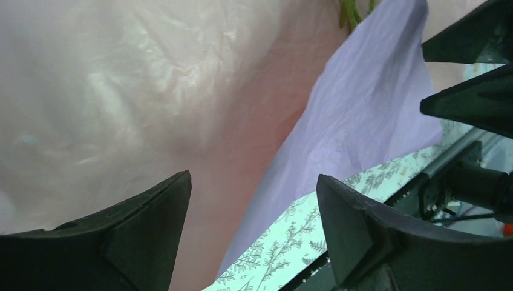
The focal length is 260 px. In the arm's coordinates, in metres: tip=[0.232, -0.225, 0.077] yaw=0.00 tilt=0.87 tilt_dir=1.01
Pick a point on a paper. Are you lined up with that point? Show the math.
Paper: pixel (362, 125)
Where the gripper would land if lowered straight down: (211, 160)
Offset right in the image ~ 0.177 m
Offset up in the image ~ 0.021 m
Image right, in the arm's axes = (cos(yaw), sin(yaw)) = (cos(0.00), sin(0.00)) = (1.000, 0.000)
Image up, in the arm's axes = (-sin(yaw), cos(yaw)) = (0.000, 1.000)
Move = offset right * image right + offset up * image up = 0.177 * (1.000, 0.000) + 0.021 * (0.000, 1.000) = (0.177, 0.021) m
New position = tip + move = (0.232, -0.225) + (0.177, 0.021) = (0.409, -0.204) m
Distance to move = sqrt(0.177**2 + 0.021**2) = 0.178 m
Lined up (within 0.02 m)? 0.178 >= 0.02, so no
